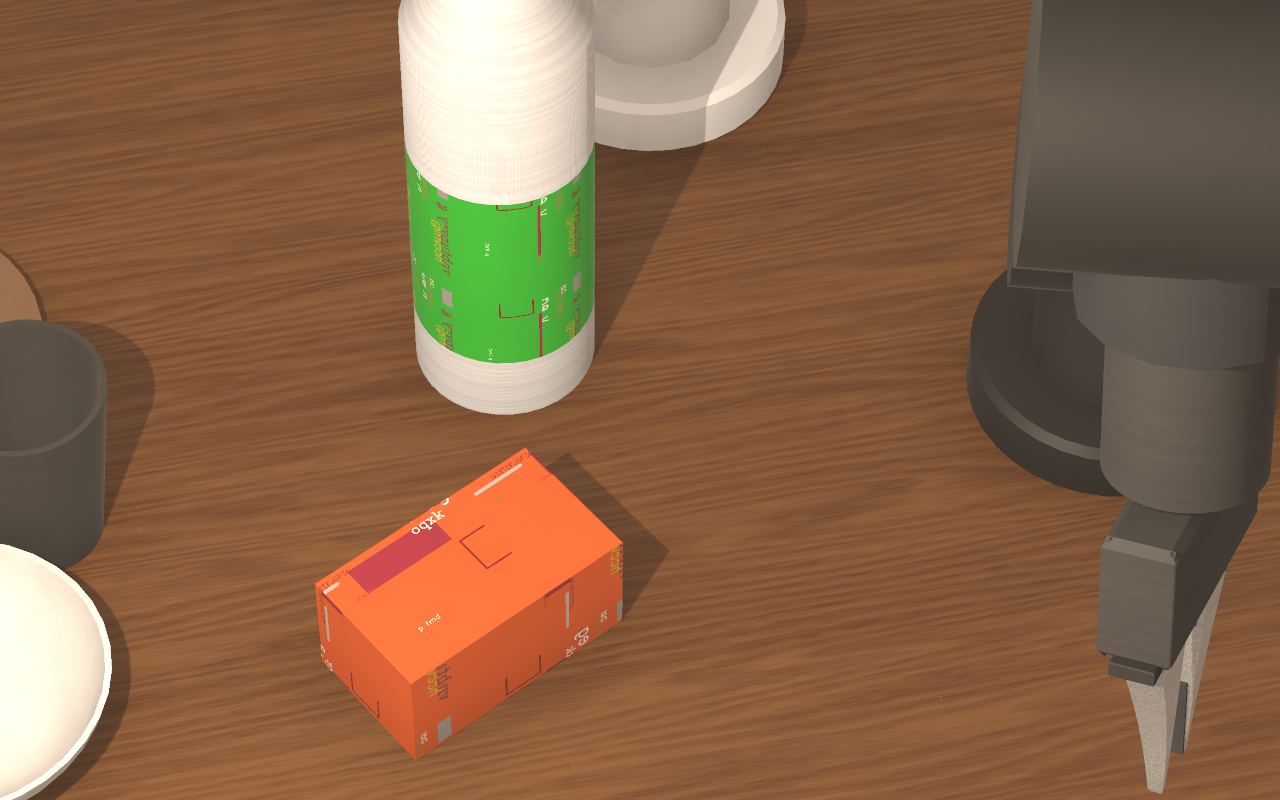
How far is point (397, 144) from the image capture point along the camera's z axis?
6.530ft

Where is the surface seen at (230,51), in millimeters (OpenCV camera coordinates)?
(-214, -183, 2029)

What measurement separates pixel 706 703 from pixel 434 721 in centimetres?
12.8

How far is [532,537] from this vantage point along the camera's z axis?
5.770 feet

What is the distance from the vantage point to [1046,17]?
1.212 meters

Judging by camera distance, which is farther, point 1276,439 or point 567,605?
point 1276,439

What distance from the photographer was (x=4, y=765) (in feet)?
5.742

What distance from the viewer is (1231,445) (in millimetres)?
1298

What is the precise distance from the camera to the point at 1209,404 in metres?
1.285

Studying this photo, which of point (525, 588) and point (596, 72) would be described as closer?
point (525, 588)

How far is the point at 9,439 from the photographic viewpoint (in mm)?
1825

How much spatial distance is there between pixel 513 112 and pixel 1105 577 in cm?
49.0

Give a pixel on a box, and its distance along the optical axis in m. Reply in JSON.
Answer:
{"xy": [470, 602], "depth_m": 1.736}

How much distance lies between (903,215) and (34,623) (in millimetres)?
491

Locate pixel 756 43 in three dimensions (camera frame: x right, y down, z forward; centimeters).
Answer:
(6.0, -18.3, 198.9)

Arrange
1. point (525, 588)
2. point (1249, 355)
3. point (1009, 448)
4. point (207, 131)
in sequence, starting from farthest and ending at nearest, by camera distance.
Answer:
point (207, 131), point (1009, 448), point (525, 588), point (1249, 355)

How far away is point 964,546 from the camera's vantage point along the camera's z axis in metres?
1.837

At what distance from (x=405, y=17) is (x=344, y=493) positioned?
10.07 inches
